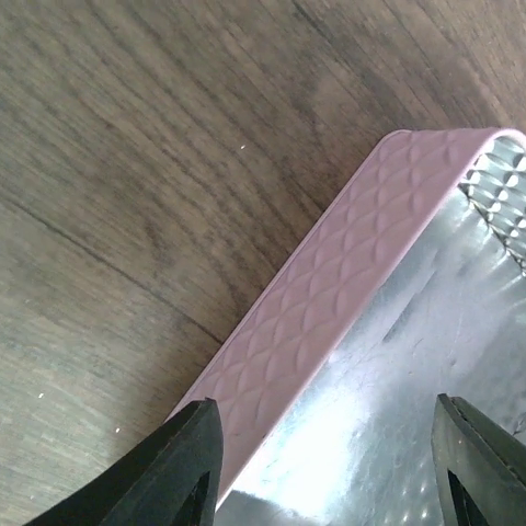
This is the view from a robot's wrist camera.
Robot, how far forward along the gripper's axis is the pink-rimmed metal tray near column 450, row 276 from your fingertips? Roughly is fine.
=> approx. 4 in
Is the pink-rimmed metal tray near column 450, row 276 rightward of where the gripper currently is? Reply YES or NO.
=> YES
